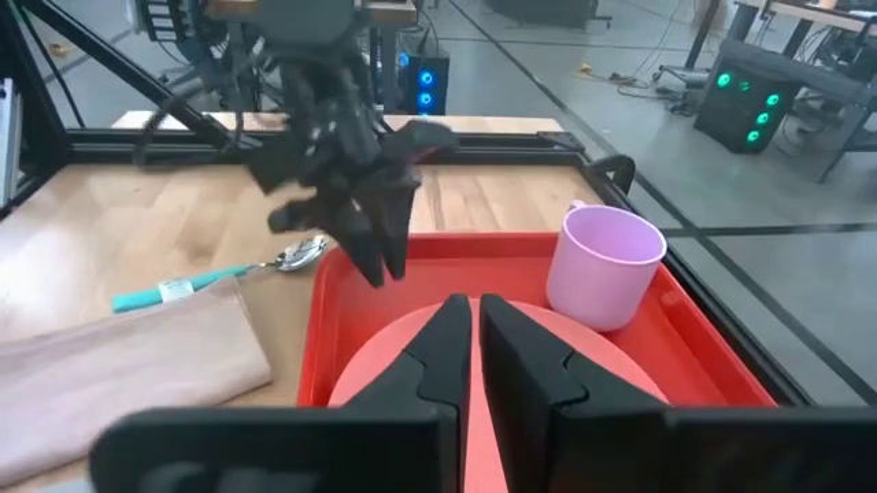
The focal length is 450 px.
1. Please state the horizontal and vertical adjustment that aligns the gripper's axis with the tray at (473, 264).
Go 3 centimeters to the right and 13 centimeters down.
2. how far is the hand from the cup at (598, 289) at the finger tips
30 centimeters, roughly.
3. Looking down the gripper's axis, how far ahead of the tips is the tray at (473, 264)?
About 34 centimeters, forward only.
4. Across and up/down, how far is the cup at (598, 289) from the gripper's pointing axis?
The alignment correction needed for the cup at (598, 289) in the gripper frame is 13 centimeters to the right and 11 centimeters down.
